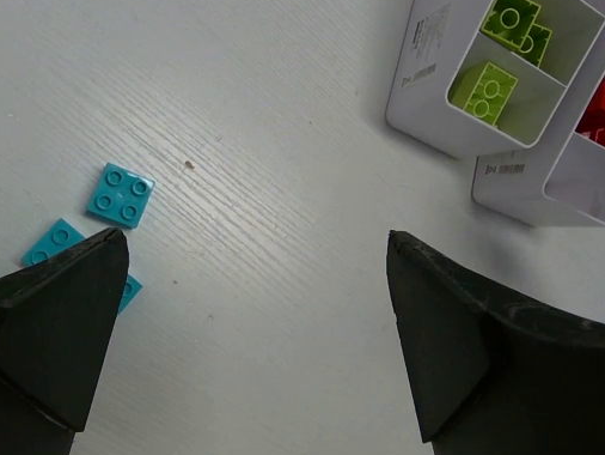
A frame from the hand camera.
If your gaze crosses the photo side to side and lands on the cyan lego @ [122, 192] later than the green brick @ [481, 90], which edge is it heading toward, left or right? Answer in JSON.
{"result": "left"}
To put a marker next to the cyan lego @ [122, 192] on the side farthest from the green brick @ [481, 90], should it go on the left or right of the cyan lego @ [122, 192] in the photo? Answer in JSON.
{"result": "left"}
